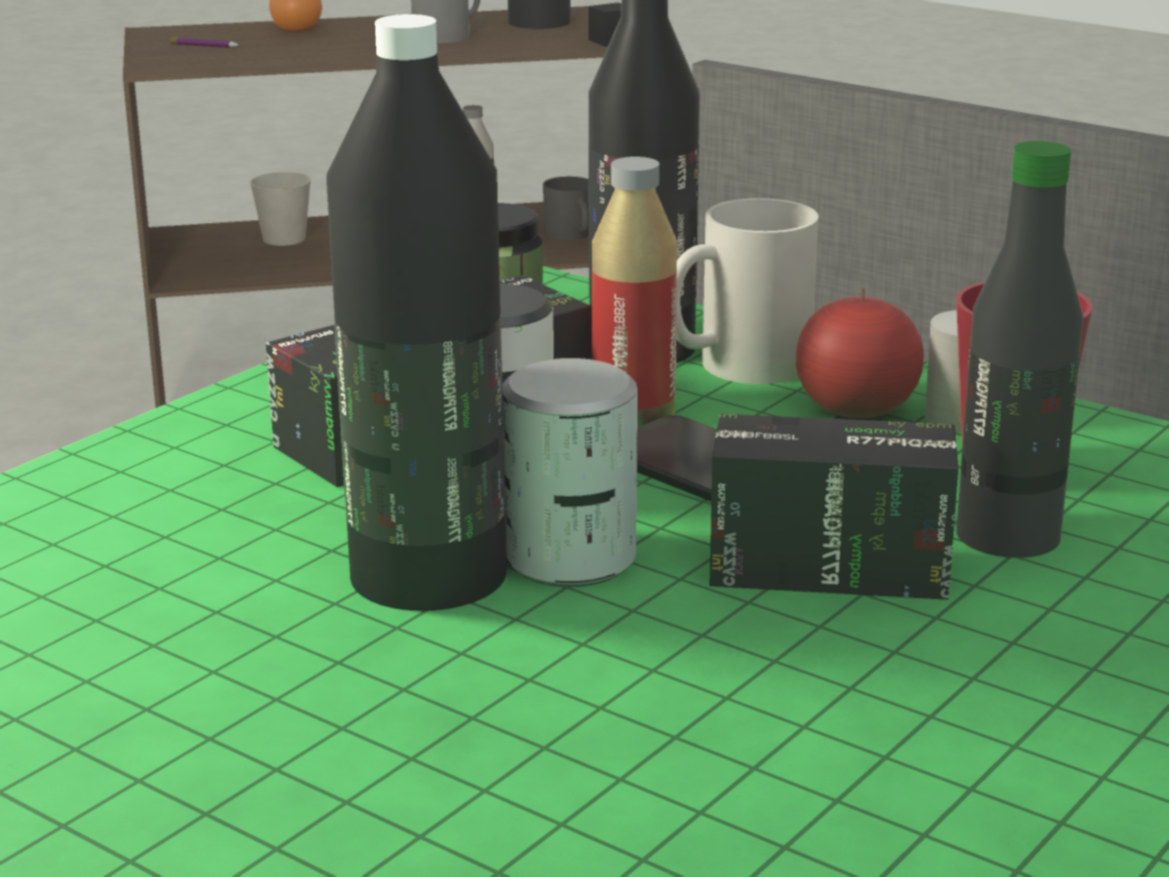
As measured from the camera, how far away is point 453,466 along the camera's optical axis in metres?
1.067

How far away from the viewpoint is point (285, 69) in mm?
2749

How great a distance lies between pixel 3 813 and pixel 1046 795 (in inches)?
18.87

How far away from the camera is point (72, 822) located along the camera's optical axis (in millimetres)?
919

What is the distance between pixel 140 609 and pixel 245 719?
0.135 metres

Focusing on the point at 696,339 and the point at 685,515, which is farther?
the point at 696,339

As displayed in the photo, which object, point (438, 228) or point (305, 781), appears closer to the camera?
point (305, 781)

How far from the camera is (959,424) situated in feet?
4.300

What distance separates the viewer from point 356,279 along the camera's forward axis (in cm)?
103.1

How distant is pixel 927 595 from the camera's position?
3.629 ft

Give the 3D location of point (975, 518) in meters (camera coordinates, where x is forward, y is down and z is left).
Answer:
(1.154, 0.046, -0.223)

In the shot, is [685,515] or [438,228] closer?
[438,228]

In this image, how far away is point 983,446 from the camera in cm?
113.4

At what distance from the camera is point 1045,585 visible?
1.122m

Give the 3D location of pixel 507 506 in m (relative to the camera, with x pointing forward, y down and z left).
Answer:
(1.125, 0.038, 0.043)

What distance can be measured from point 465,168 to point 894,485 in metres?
0.285

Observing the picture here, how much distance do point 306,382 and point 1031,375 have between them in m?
0.433
